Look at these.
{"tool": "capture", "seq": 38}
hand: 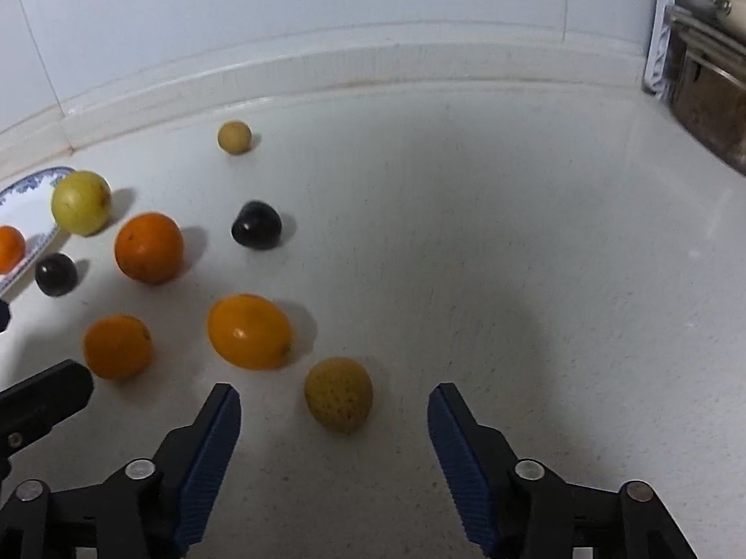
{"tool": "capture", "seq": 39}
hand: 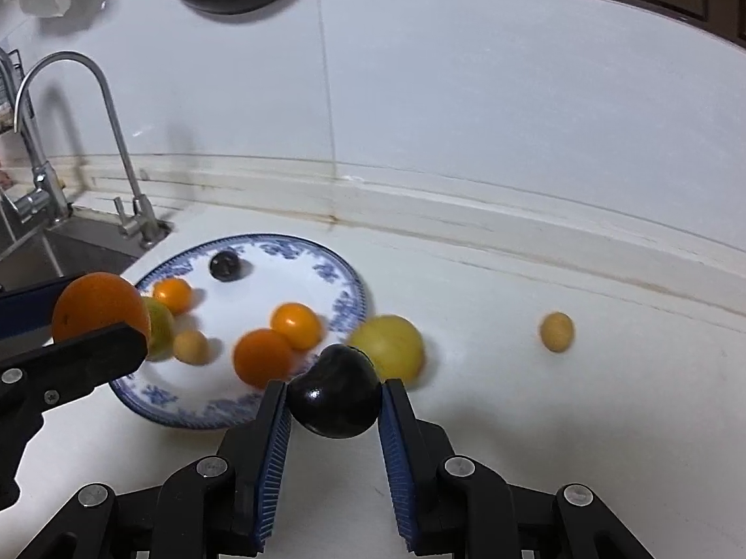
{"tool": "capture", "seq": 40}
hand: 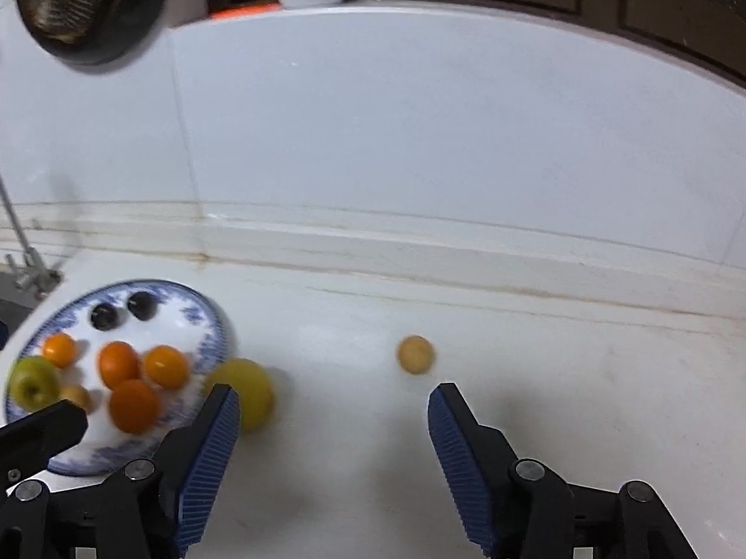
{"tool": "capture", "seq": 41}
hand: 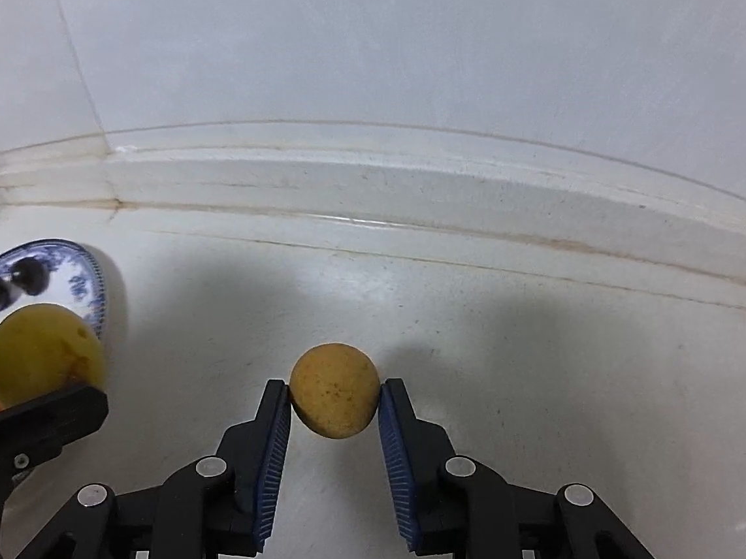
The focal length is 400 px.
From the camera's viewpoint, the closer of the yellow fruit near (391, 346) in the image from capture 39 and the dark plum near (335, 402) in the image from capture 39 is the dark plum.
